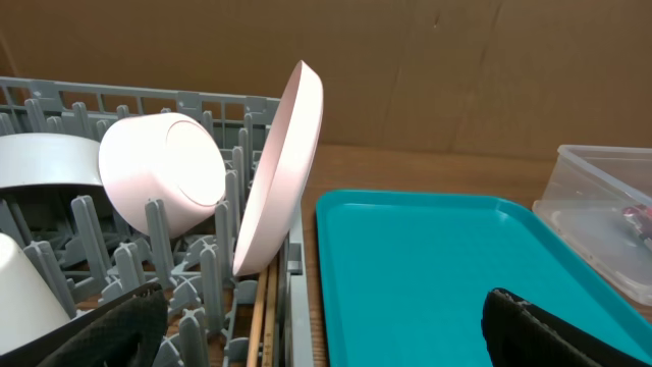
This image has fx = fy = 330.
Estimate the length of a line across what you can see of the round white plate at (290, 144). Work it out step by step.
Actual size ≈ 14.9 cm
Edge pixels: (251, 273), (313, 73)
Size in pixels = sqrt((313 - 251)^2 + (273 - 73)^2) = 209 px
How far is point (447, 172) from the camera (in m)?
0.578
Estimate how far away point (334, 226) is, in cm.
40.2
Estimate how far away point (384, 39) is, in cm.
52.9
